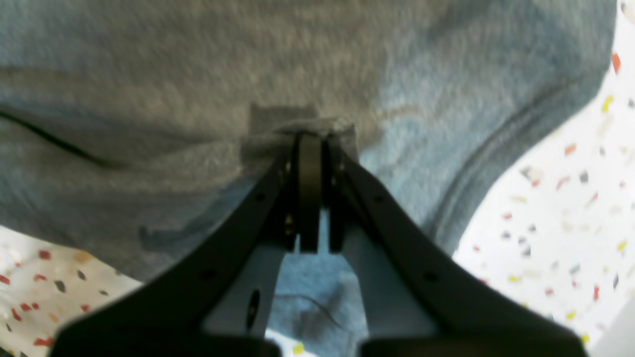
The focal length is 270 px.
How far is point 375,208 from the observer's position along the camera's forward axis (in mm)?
78

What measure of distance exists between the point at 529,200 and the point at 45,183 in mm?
296

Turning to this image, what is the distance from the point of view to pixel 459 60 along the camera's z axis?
15.3 centimetres

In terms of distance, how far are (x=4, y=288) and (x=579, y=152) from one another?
40.4 centimetres

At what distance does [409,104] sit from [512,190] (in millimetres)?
97

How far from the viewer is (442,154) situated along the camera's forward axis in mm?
172

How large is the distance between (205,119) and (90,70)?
61 mm

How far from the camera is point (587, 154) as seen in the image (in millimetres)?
178

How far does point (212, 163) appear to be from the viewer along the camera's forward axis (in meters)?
0.15

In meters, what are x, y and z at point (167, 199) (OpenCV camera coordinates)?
(-0.085, 0.011, 0.153)

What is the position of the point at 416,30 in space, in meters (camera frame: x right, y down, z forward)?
(0.054, -0.080, 0.147)

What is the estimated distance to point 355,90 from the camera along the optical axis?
156 millimetres

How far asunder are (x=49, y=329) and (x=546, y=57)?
38.2cm

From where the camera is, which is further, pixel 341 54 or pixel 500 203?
pixel 500 203

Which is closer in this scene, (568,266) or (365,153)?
(365,153)

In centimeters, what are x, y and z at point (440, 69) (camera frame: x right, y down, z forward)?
(7.0, -6.2, 15.4)

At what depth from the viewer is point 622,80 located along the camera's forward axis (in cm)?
16.2

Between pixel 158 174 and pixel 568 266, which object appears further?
pixel 568 266

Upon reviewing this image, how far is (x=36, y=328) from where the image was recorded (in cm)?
19.8

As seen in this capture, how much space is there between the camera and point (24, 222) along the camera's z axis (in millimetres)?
152

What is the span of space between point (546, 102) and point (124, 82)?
0.24 m
